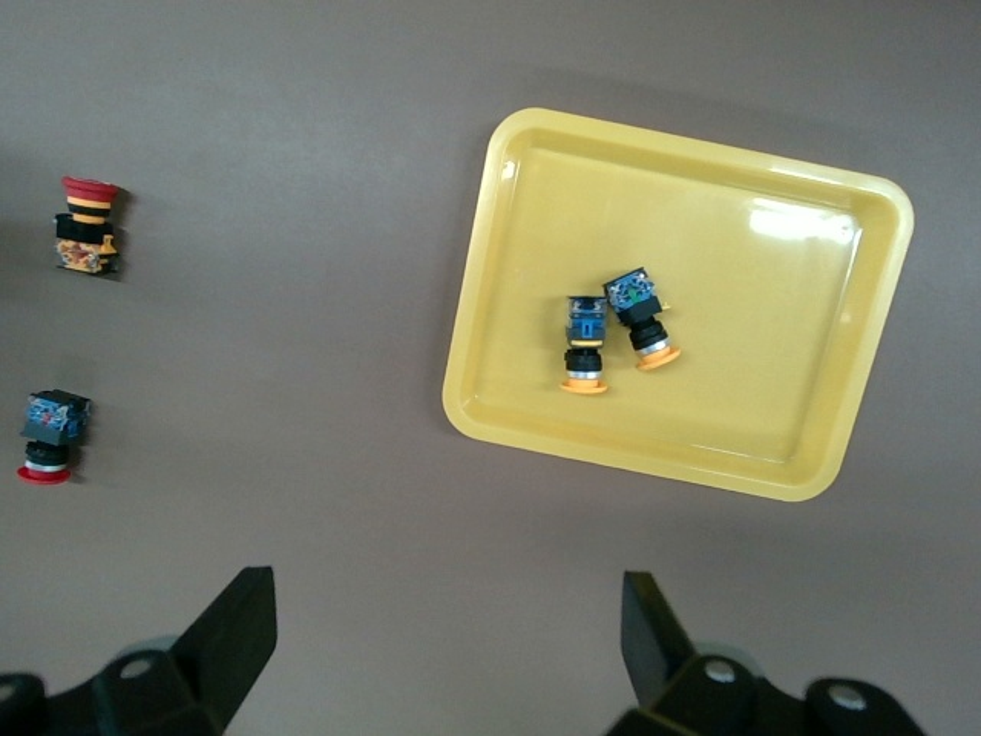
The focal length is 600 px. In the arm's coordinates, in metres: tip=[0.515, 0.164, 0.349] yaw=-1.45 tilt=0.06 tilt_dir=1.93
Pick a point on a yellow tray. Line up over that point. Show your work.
Yellow tray: at (774, 253)
Going straight down, the gripper lands at: (501, 386)
Error right in the picture ~ 0.226 m
Error up in the picture ~ 0.111 m
Picture right, in the arm's axes = (cos(yaw), sin(yaw)) = (cos(-1.45), sin(-1.45)) = (0.121, -0.993)
Picture up, in the arm's axes = (-sin(yaw), cos(yaw)) = (0.993, 0.121)
Move = error right * picture right + error up * picture up = 0.226 * (0.121, -0.993) + 0.111 * (0.993, 0.121) = (0.138, -0.211) m
Target = tip + move = (0.515, 0.164) + (0.138, -0.211) = (0.653, -0.047) m
Length of the move = sqrt(0.138**2 + (-0.211)**2) = 0.252 m
Lined up already (within 0.02 m)? 0.252 >= 0.02, so no
